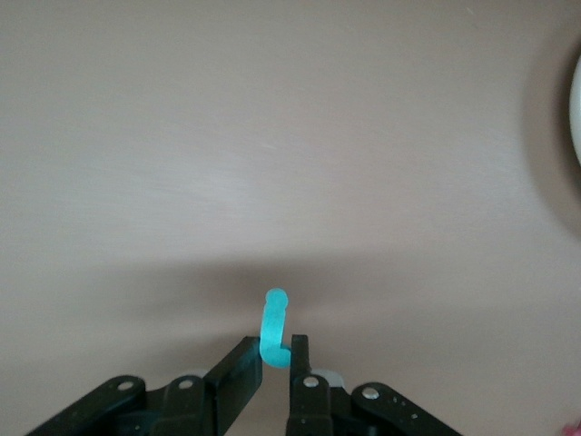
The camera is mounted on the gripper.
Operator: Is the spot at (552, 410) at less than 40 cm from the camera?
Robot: Yes
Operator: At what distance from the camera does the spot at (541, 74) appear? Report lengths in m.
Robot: I'd estimate 0.258 m.
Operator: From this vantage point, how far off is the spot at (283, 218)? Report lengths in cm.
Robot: 22.6 cm.
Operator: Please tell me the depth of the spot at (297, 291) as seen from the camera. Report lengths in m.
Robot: Estimated at 0.227 m.
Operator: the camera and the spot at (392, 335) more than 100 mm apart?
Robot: Yes
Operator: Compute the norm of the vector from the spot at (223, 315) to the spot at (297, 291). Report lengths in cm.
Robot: I'd say 4.9 cm.
